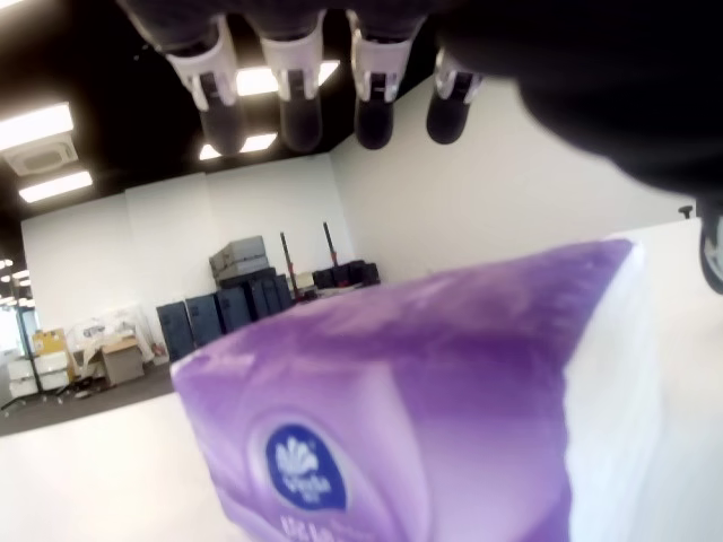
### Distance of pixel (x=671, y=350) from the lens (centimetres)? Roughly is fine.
19 cm

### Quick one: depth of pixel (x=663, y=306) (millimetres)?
265 mm

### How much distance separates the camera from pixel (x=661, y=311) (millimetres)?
259 mm

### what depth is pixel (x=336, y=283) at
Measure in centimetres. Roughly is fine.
619 cm

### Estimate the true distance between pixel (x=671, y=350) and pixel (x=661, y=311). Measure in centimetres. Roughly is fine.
8 cm

